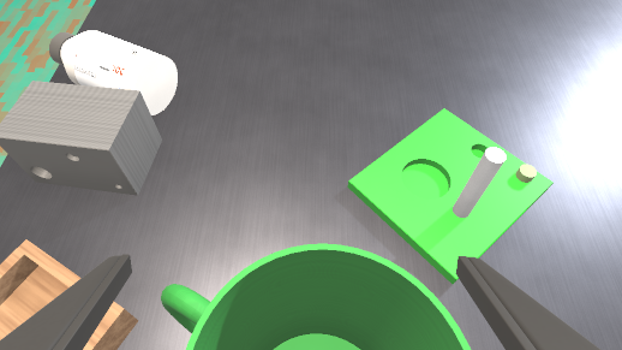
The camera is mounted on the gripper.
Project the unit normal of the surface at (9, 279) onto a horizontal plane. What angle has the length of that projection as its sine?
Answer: 89 deg
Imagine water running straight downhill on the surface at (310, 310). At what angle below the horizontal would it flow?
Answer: 88 deg
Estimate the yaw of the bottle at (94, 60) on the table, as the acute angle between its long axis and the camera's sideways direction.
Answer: 27 deg
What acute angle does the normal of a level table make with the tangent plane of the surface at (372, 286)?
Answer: 2 deg
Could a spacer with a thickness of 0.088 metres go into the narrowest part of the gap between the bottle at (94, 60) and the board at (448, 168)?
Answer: Yes
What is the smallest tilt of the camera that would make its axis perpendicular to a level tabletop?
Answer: 33 deg
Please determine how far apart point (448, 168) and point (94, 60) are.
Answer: 0.293 metres
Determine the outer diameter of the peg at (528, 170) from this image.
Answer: 0.011 metres
